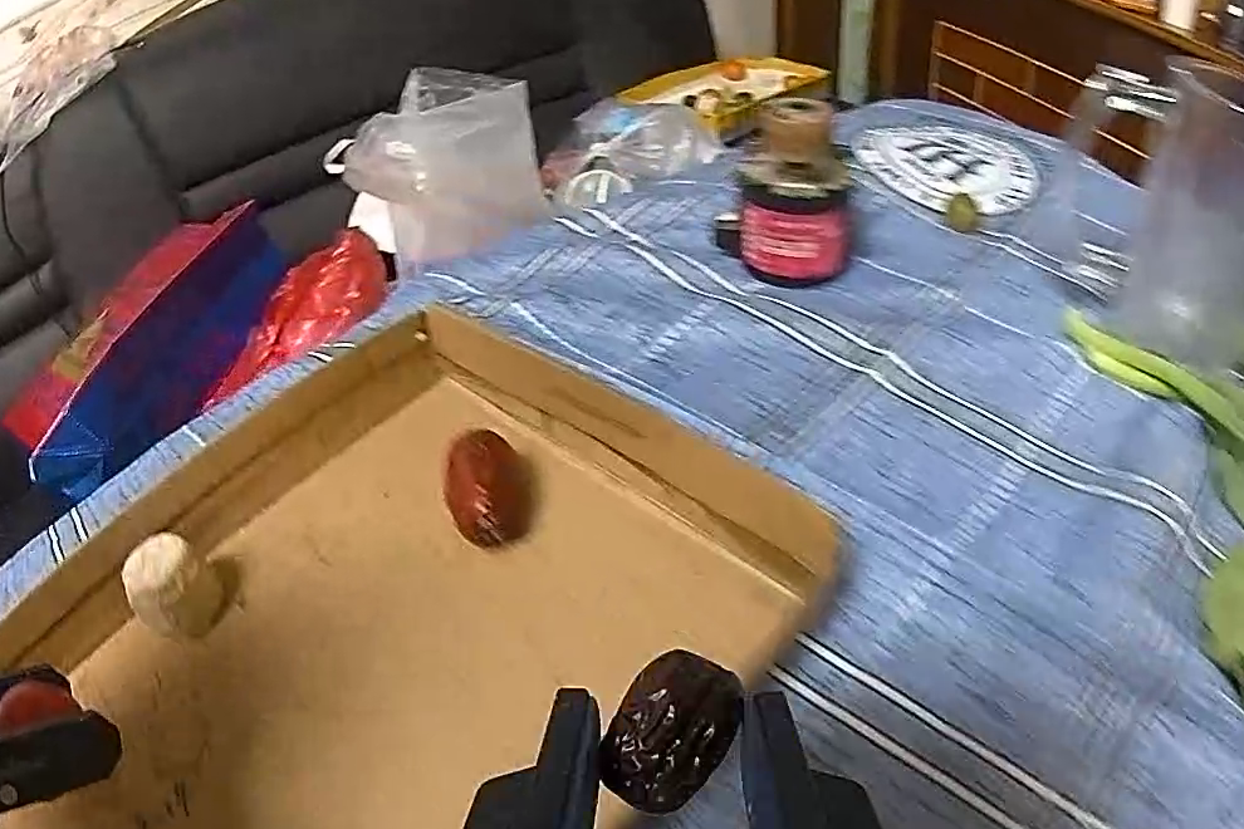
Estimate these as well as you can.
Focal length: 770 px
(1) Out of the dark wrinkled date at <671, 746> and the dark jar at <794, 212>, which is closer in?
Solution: the dark wrinkled date
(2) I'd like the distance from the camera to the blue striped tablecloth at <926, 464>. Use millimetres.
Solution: approximately 283 millimetres
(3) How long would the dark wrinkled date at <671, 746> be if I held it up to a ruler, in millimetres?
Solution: approximately 26 millimetres
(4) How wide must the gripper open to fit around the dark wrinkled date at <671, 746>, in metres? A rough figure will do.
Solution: approximately 0.02 metres
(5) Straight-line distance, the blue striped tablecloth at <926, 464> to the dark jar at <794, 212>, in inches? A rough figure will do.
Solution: approximately 5 inches
